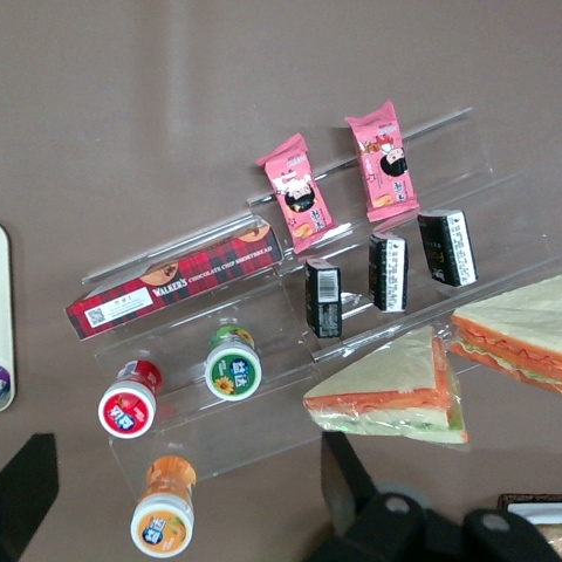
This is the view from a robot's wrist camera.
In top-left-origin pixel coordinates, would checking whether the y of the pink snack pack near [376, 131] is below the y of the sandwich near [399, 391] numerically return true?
yes

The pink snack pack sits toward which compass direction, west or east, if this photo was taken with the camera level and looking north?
east

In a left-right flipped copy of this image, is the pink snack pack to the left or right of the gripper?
left

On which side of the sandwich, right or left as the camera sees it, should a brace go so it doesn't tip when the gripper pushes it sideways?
right

